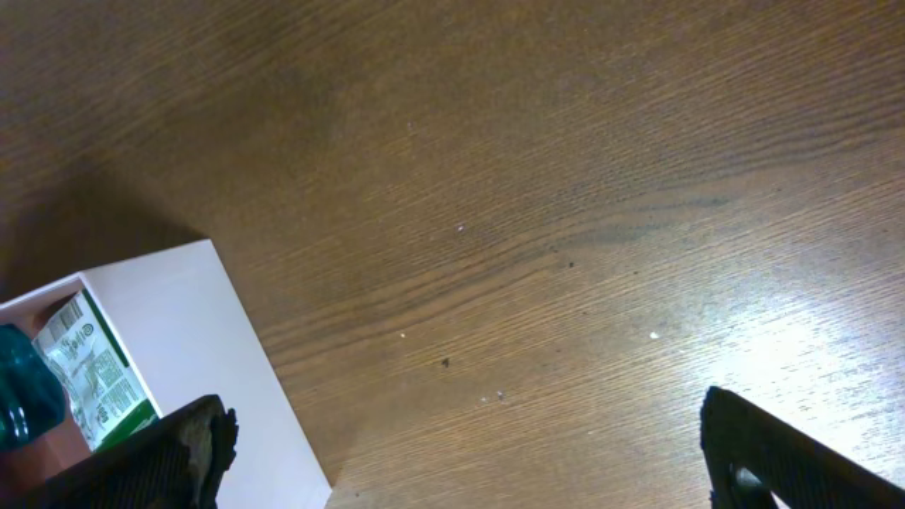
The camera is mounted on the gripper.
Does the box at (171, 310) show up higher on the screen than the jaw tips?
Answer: Yes.
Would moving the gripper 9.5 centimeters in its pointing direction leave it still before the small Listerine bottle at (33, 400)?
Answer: Yes.
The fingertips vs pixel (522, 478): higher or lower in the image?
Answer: In the image, the fingertips appear higher than pixel (522, 478).
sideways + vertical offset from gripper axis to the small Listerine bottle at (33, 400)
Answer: Shift 27.1 centimeters to the left and 14.0 centimeters down.
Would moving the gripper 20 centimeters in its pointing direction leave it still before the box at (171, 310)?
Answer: No.
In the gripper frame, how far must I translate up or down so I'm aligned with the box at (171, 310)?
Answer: In the tool frame, the vertical correction needed to align with the box at (171, 310) is 5.2 centimeters down.
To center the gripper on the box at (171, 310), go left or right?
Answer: Hmm, left.
